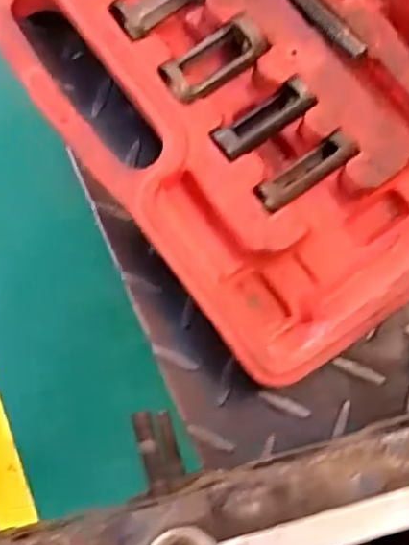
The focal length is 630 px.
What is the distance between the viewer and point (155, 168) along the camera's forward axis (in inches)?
11.39

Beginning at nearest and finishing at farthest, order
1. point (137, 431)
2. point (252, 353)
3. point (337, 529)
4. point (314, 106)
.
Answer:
point (337, 529) < point (137, 431) < point (252, 353) < point (314, 106)

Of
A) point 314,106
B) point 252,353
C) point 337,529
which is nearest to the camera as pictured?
point 337,529

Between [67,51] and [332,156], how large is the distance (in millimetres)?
157

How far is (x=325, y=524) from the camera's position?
160 millimetres

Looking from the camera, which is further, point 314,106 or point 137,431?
point 314,106

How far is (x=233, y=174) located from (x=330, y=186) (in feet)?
0.161

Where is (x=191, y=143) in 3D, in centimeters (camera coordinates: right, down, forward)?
(-0.6, -6.1, 29.6)

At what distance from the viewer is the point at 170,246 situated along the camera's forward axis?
0.936 feet

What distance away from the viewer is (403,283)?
28.2 cm

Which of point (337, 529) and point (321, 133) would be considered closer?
point (337, 529)

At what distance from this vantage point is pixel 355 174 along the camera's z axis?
29.6 centimetres

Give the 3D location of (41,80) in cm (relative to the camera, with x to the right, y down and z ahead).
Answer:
(-7.7, -9.1, 29.4)

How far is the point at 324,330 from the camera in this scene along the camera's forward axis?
0.921 feet

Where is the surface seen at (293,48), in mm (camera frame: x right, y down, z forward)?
(42, -107, 304)

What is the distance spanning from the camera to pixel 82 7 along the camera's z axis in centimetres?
30.7

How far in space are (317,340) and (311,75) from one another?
0.413ft

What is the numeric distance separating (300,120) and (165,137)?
65mm

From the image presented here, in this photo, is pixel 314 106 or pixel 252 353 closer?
pixel 252 353

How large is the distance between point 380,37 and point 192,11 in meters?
0.095

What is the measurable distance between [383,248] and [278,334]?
0.206 feet

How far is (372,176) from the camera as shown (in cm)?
29.4

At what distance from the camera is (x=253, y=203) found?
0.961 feet
